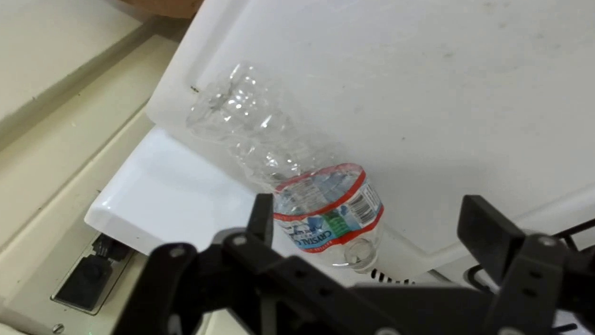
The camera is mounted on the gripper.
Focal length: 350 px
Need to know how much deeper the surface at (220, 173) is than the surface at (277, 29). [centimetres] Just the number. 9.3
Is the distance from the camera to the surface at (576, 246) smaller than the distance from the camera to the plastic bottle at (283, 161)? Nope
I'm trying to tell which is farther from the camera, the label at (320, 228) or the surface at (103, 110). surface at (103, 110)
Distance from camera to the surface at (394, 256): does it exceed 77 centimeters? Nope
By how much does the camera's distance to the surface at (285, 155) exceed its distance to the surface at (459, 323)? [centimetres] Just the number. 13.6
